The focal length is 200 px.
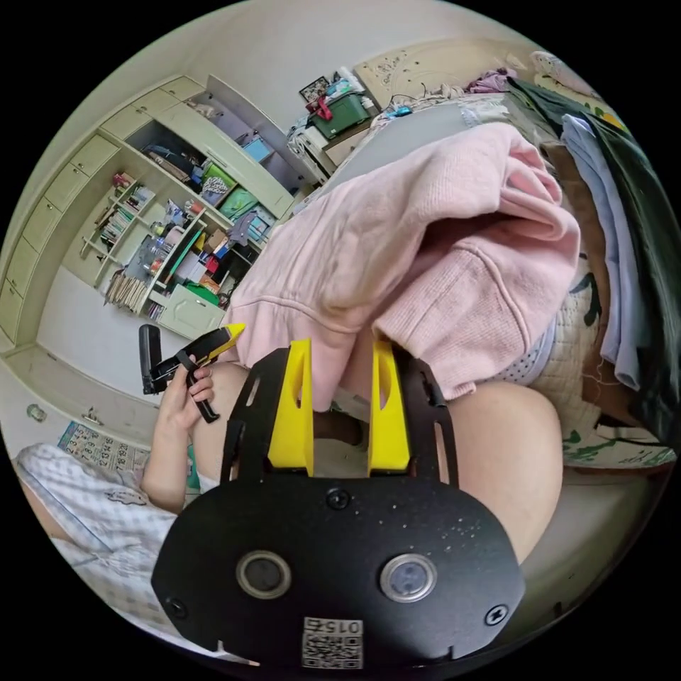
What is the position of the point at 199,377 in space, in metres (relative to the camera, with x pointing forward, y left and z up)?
(0.289, 0.240, -0.057)

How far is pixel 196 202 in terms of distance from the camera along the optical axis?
1.475 m

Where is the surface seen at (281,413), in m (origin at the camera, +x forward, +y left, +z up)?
(0.074, 0.023, -0.027)

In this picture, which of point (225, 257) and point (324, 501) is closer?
point (324, 501)

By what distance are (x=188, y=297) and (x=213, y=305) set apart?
0.293 metres

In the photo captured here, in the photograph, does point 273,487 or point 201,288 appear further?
point 201,288

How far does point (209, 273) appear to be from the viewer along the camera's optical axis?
2.060 meters

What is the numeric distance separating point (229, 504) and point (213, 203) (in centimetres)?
261.3

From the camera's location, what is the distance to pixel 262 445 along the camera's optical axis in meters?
0.062

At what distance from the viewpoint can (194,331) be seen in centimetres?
172.9

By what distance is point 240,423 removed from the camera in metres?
0.068

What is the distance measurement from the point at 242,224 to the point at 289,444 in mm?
1974

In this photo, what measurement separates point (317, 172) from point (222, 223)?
46.96 inches

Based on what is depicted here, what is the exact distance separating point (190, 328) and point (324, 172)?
2.189 metres

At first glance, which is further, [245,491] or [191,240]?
[191,240]

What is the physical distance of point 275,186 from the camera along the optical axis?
80.74 inches

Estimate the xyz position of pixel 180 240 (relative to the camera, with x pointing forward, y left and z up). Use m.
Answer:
(1.455, 1.593, 1.029)

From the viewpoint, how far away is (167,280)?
1.479 m

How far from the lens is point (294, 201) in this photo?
2.309m

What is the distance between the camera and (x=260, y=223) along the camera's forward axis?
215.2 cm

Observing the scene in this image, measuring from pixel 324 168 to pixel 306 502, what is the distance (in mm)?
2536
